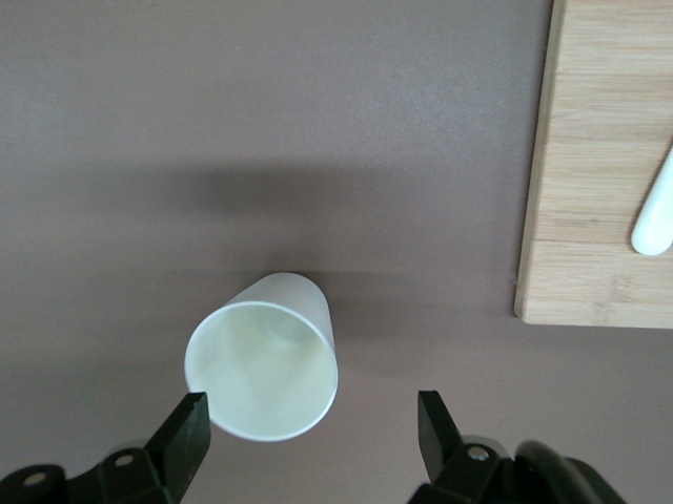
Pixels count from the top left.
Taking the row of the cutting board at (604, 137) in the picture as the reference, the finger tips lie below it.
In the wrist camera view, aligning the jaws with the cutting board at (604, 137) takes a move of 6 in to the right and 5 in up.
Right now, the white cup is 4 in from the gripper tips.
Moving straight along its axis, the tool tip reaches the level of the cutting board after 3 in.
